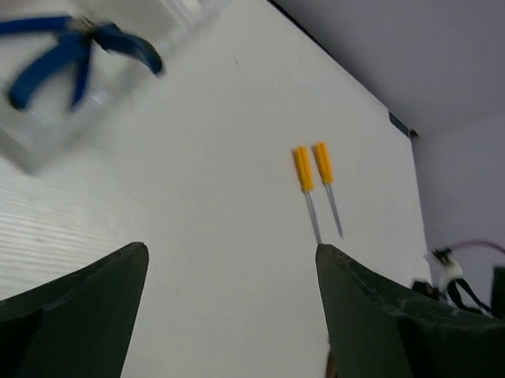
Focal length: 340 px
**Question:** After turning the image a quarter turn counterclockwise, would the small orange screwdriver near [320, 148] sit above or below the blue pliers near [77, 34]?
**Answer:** above

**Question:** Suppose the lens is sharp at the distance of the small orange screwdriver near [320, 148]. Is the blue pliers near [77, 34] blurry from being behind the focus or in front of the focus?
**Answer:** in front of the focus

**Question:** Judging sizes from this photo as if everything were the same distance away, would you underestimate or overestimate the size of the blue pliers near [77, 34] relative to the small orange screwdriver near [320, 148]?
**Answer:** overestimate

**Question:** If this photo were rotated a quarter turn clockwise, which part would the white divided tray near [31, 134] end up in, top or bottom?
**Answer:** top

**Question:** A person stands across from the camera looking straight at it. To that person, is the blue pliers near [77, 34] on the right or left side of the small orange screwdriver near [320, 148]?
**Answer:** right

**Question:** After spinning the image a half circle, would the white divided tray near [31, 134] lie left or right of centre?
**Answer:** right

